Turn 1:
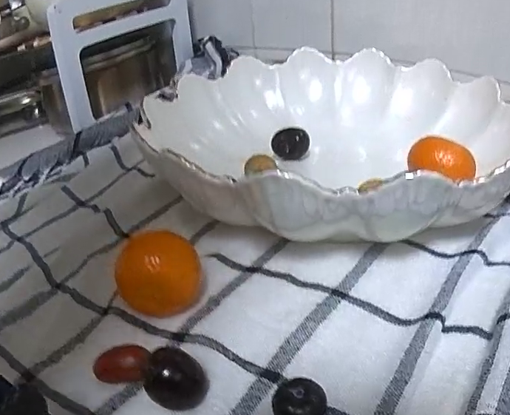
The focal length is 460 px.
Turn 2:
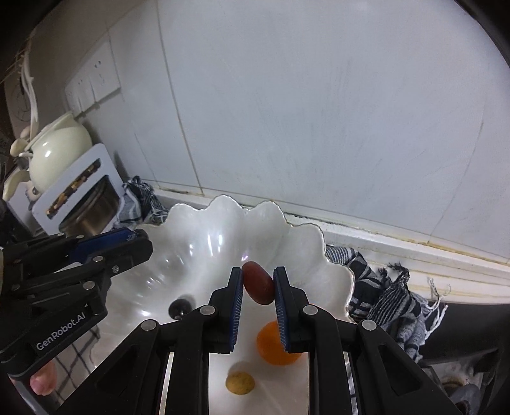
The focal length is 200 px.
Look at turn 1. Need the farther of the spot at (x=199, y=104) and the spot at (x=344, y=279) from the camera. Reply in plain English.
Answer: Of the spot at (x=199, y=104) and the spot at (x=344, y=279), the one sitting further away is the spot at (x=199, y=104).
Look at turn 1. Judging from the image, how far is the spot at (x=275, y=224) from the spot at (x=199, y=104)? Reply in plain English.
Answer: In the real scene, the spot at (x=275, y=224) and the spot at (x=199, y=104) are separated by 18.4 cm, point to point.
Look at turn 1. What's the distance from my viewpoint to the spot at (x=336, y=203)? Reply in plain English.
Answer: Along the camera's viewing axis, the spot at (x=336, y=203) is 20.5 cm out.
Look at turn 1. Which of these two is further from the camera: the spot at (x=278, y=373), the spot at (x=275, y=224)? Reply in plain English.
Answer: In terms of distance to the camera, between the spot at (x=278, y=373) and the spot at (x=275, y=224) the larger belongs to the spot at (x=275, y=224).
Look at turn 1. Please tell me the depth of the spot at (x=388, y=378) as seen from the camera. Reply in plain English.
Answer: The estimated depth of the spot at (x=388, y=378) from the camera is 17.6 cm.
